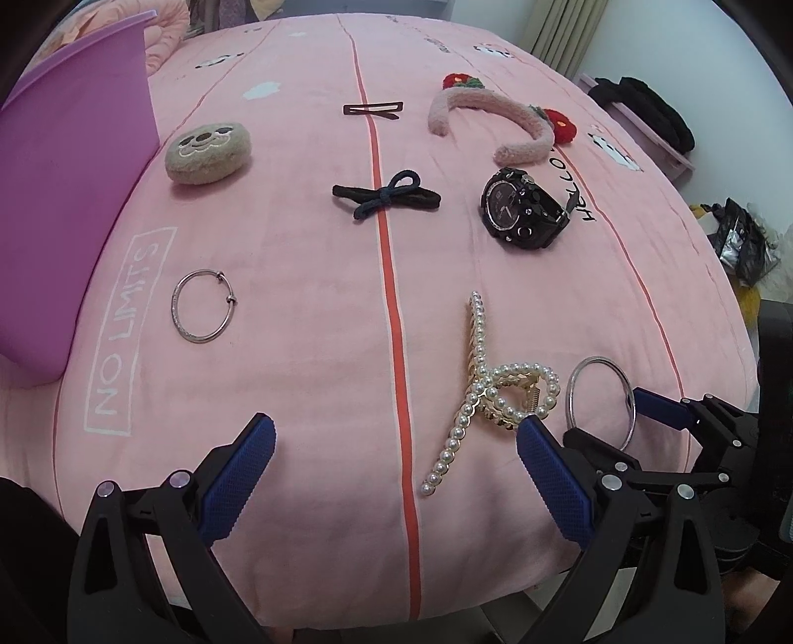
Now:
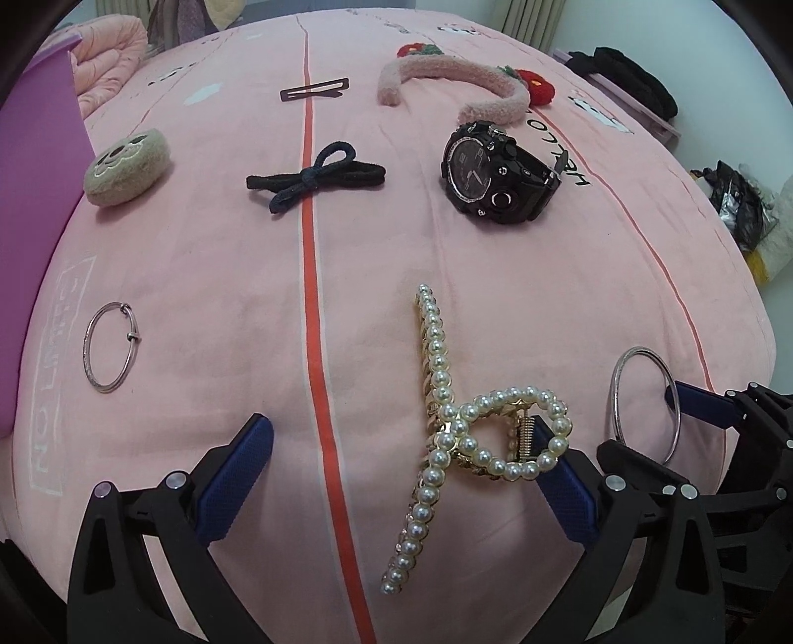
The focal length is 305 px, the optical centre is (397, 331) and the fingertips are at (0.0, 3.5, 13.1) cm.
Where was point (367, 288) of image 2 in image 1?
[429, 286]
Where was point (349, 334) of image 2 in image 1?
[419, 316]
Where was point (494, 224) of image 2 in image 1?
[517, 248]
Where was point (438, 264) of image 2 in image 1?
[477, 274]
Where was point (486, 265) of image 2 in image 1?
[510, 278]
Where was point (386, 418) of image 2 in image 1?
[441, 374]
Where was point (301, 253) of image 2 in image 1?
[379, 254]
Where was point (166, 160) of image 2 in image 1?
[248, 155]
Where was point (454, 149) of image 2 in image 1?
[493, 187]
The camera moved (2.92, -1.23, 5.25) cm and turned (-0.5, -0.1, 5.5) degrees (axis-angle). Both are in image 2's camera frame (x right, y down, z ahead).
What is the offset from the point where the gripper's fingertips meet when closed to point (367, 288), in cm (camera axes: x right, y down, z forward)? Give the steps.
Match in image 1: (429, 286)
Lens distortion: small
Corrected for the turn = (429, 286) rotated by (0.5, 0.1, -5.5) degrees = (425, 280)
Disparity in x = 425 - 367 = 58 px
Pixels from centre = 425 - 397 = 28 px
Depth = (focal length · move right - pixels from centre · move ahead) / disparity = (305 · 2.92 - 28 · 5.25) / 58 = (890.6 - 147) / 58 = 743.6 / 58 = 12.8 cm
Right of the camera = (x - centre x) · depth / focal length = (367 - 397) · 12.8 / 305 = -1.3 cm
Down from the camera = (y - centre y) · depth / focal length = (288 - 331) · 12.8 / 305 = -1.8 cm
From the fingertips = (right, down, depth) - fingertips = (-1.3, -1.8, 12.8) - (0.0, 3.5, 13.1) = (-1.3, -5.3, -0.3) cm
If I closed now, would that point be between the fingertips? no
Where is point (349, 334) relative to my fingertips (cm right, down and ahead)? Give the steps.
Match in image 1: (419, 316)
Lens distortion: small
Corrected for the turn = (419, 316) rotated by (0.5, 0.1, -5.5) degrees = (418, 311)
Disparity in x = 418 - 349 = 69 px
Pixels from centre = 418 - 397 = 21 px
Depth = (focal length · move right - pixels from centre · move ahead) / disparity = (305 · 2.92 - 21 · 5.25) / 69 = (890.6 - 110.25) / 69 = 780.35 / 69 = 11.3 cm
Right of the camera = (x - centre x) · depth / focal length = (349 - 397) · 11.3 / 305 = -1.8 cm
Down from the camera = (y - centre y) · depth / focal length = (334 - 331) · 11.3 / 305 = 0.1 cm
From the fingertips = (right, down, depth) - fingertips = (-1.8, 0.1, 11.3) - (0.0, 3.5, 13.1) = (-1.8, -3.4, -1.8) cm
If I closed now, would that point be between the fingertips? no
